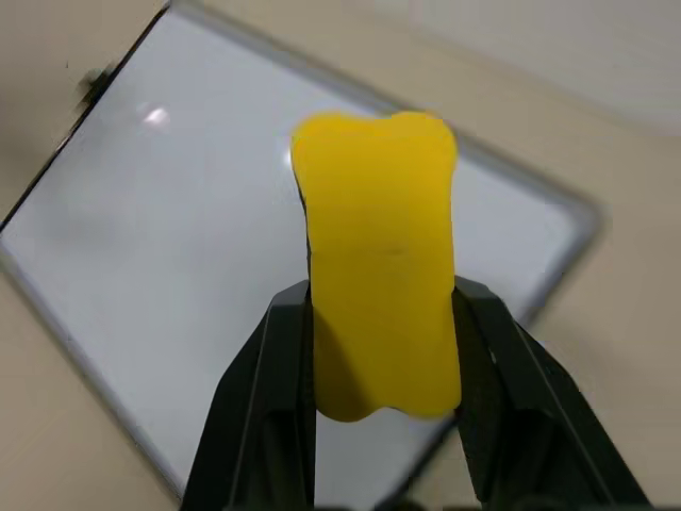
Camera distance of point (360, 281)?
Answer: approximately 8.7 cm
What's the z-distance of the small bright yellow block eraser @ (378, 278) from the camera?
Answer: approximately 8.7 cm
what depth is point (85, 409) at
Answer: approximately 20.6 cm
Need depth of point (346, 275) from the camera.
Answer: approximately 8.7 cm
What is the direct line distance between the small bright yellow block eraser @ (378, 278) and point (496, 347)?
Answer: approximately 2.7 cm
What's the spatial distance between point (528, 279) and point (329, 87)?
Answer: approximately 14.1 cm
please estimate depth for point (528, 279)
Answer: approximately 16.7 cm
